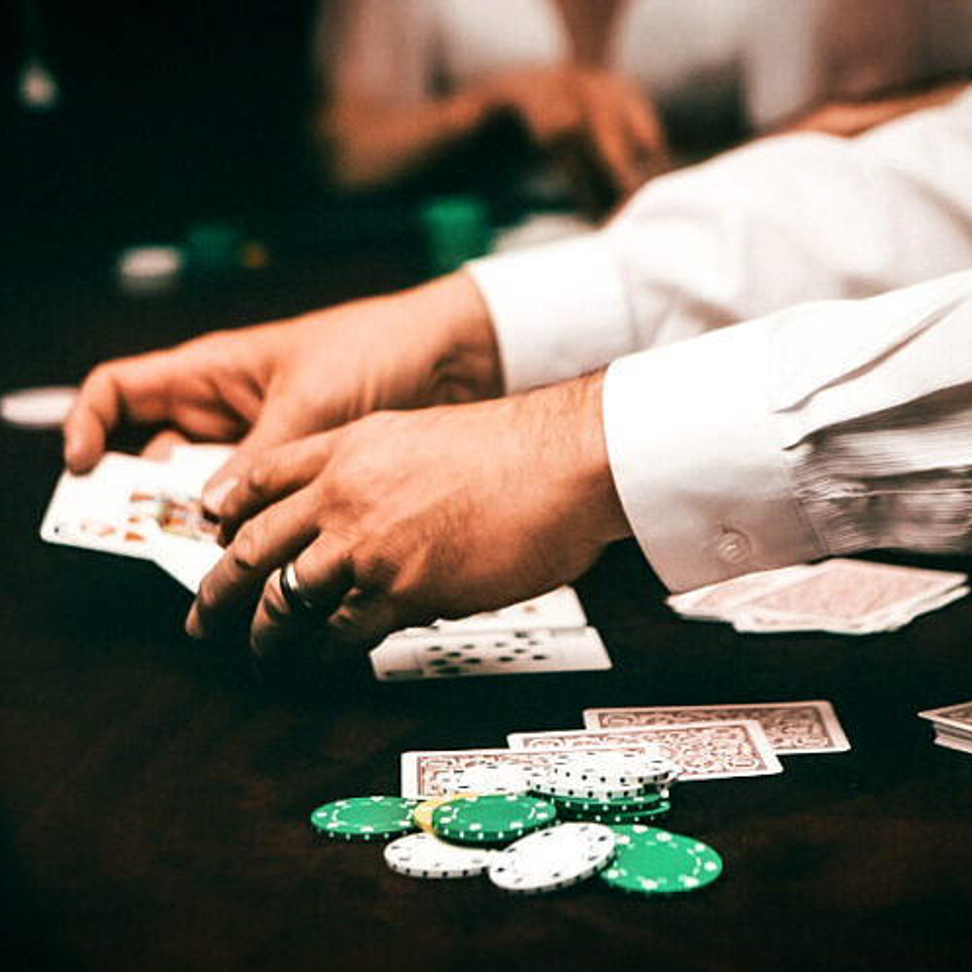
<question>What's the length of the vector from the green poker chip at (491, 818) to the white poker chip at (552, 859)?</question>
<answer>Straight line: 2.7 cm.</answer>
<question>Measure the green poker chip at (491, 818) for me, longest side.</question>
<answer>That's around 3.7 cm.</answer>
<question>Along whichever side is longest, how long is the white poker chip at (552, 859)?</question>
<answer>close to 4.0 cm</answer>
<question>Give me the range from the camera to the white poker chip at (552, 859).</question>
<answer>About 52.0 cm from the camera.</answer>
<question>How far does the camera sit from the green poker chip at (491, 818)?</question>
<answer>53.9 cm or so.</answer>
